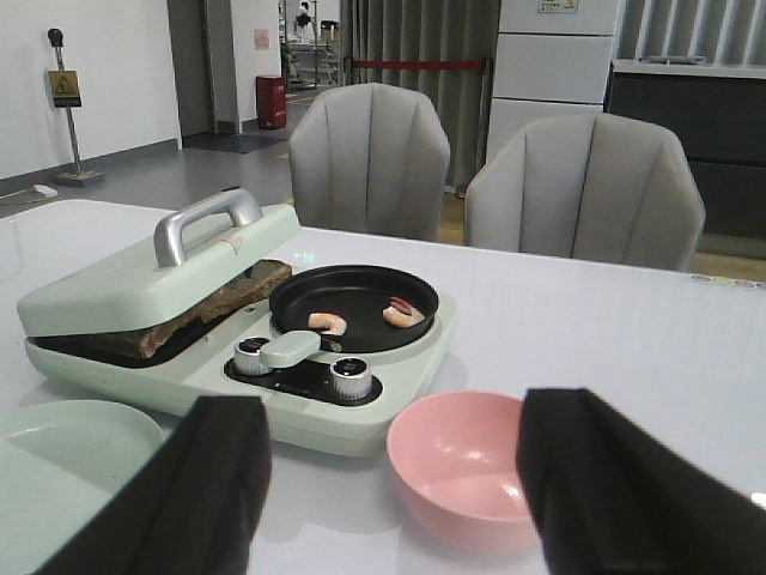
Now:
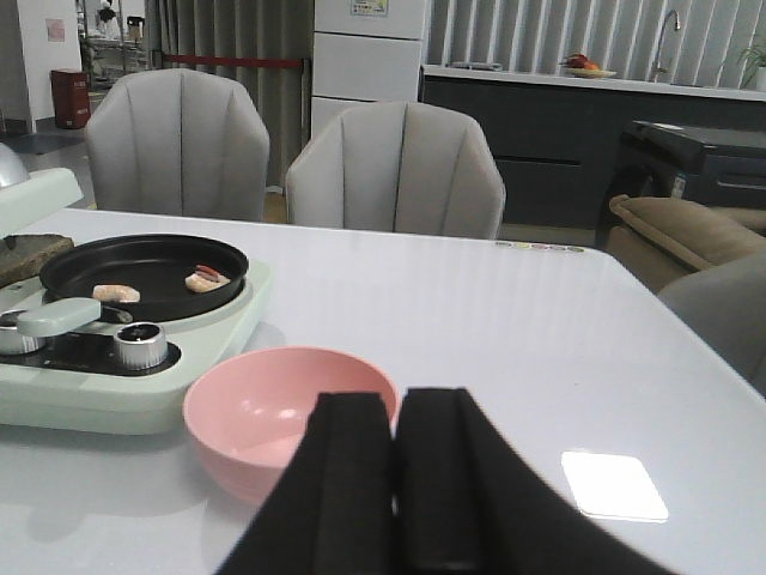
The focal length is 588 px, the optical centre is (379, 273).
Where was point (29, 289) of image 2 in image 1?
[259, 311]
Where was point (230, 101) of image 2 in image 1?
[415, 113]
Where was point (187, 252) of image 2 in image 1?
[384, 282]
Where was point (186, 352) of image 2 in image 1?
[386, 387]
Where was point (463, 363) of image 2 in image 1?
[651, 417]
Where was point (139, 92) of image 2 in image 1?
[335, 107]
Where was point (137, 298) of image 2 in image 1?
[344, 328]
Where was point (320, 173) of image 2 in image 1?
[500, 188]
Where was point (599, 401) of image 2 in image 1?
out of view
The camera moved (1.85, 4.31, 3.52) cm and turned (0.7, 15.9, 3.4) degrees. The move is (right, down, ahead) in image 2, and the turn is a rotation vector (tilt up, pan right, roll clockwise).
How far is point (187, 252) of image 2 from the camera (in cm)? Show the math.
In image 1: (384, 282)
Lens distortion: small
Without the rotation = (384, 282) rotated by (-0.7, -15.9, -3.4) degrees = (218, 294)
Disparity in y = 294 - 252 = 42 px
Pixels from centre = 294 - 273 = 21 px
Depth = (focal length * move down - pixels from centre * move ahead) / disparity = (588 * 4.31 - 21 * 3.52) / 42 = (2534.28 - 73.92) / 42 = 2460.36 / 42 = 58.6 cm
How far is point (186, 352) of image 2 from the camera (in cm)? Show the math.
In image 1: (386, 387)
Lens distortion: small
Without the rotation = (386, 387) rotated by (-0.7, -15.9, -3.4) degrees = (226, 403)
Disparity in y = 403 - 352 = 51 px
Pixels from centre = 403 - 273 = 130 px
Depth = (focal length * move down - pixels from centre * move ahead) / disparity = (588 * 4.31 - 130 * 3.52) / 51 = (2534.28 - 457.6) / 51 = 2076.68 / 51 = 40.7 cm
